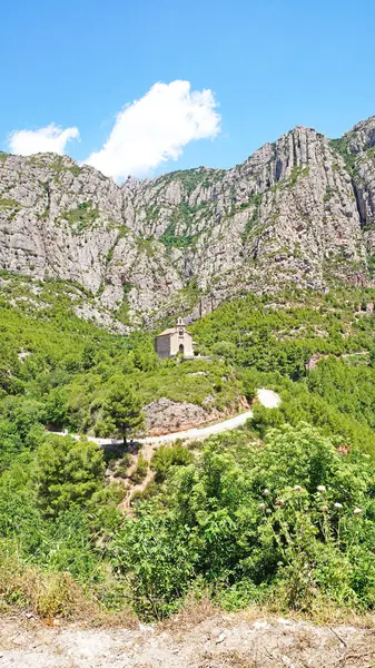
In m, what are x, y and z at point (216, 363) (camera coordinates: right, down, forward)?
(3.45, 3.51, 45.47)

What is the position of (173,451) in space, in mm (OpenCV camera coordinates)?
(-1049, 8516, 27672)

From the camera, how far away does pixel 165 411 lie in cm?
3447

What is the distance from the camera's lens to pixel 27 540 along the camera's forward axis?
40.8ft

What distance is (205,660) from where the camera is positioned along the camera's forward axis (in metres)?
4.36

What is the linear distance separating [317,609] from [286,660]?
1039mm

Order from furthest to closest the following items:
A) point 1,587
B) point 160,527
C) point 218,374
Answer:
point 218,374
point 160,527
point 1,587

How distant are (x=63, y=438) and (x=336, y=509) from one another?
1936 cm

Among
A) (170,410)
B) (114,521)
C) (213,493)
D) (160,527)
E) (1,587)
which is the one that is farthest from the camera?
(170,410)

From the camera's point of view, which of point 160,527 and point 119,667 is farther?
point 160,527

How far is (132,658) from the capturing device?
450 cm

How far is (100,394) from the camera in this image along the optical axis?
40094 millimetres

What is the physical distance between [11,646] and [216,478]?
19.0 ft

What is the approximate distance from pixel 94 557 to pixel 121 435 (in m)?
19.3

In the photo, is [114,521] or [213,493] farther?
[114,521]

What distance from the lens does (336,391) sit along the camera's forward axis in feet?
162

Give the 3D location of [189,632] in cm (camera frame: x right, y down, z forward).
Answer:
(3, 385, 492)

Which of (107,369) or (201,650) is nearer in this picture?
(201,650)

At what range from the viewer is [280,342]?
6869 centimetres

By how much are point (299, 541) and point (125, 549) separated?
110 inches

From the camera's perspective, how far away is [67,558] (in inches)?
379

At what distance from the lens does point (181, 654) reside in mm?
4523

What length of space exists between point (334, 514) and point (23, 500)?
1765cm
